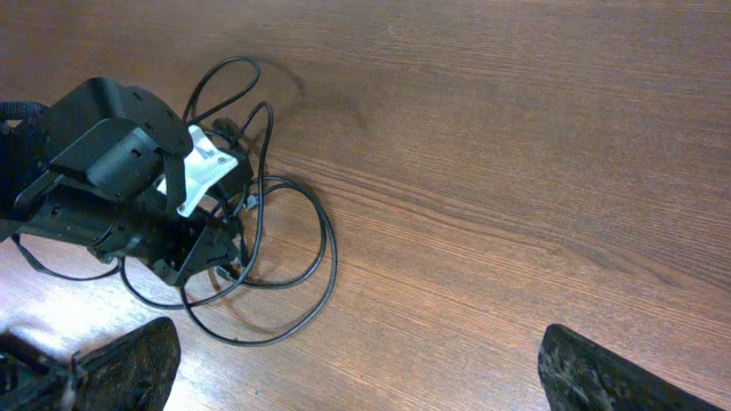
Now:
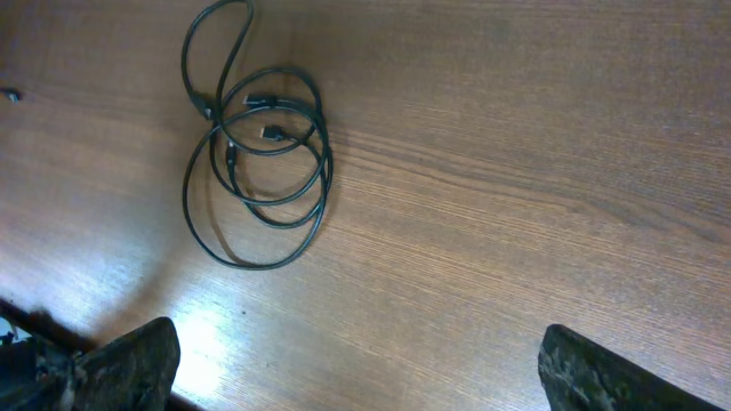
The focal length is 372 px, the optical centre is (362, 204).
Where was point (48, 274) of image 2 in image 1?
[29, 293]
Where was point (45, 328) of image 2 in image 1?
[17, 349]
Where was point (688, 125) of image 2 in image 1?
[647, 183]
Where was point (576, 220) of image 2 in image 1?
[555, 262]
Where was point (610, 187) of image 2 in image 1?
[584, 234]
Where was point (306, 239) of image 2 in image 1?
[308, 270]
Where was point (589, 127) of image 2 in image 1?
[566, 180]
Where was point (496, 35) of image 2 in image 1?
[486, 96]
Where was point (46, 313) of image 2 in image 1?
[20, 334]
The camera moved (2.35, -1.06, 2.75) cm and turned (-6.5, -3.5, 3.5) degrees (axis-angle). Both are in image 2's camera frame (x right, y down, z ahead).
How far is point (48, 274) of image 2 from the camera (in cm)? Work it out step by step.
Same point in image 1: (29, 293)
Lens distortion: small
Without the rotation = (29, 293) rotated by (6.5, 3.5, -3.5) degrees = (79, 264)
Shift in x = 79 - 48 = 31 px
Pixels from centre = 79 - 362 = -283 px
Depth = (focal length * move right - pixels from centre * move ahead) / shift = (372 * 2.35 - (-283) * 2.75) / 31 = (874.2 - (-778.25)) / 31 = 1652.45 / 31 = 53.3 cm
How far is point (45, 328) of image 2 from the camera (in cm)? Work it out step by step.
Same point in image 1: (17, 349)
Lens distortion: small
Without the rotation = (17, 349) rotated by (6.5, 3.5, -3.5) degrees = (76, 314)
Shift in x = 76 - 45 = 31 px
Pixels from centre = 76 - 362 = -286 px
Depth = (focal length * move right - pixels from centre * move ahead) / shift = (372 * 2.35 - (-286) * 2.75) / 31 = (874.2 - (-786.5)) / 31 = 1660.7 / 31 = 53.6 cm
